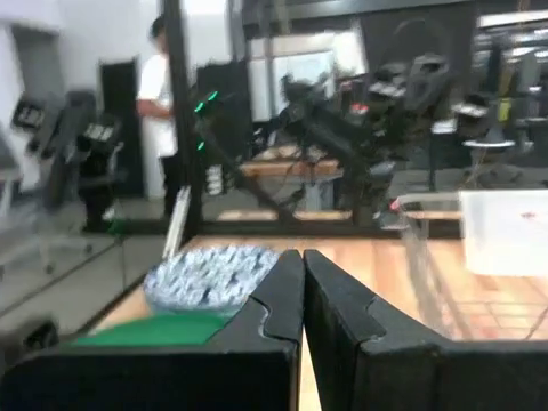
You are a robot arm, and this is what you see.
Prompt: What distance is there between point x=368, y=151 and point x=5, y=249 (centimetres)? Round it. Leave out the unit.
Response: 338

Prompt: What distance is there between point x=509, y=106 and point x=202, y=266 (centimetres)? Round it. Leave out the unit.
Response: 408

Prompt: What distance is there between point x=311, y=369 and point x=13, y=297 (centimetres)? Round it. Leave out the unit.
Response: 271

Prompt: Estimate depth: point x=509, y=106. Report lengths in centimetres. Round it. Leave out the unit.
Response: 365

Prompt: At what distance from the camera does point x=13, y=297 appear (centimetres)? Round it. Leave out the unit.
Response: 242

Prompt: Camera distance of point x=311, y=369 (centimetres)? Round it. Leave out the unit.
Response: 39

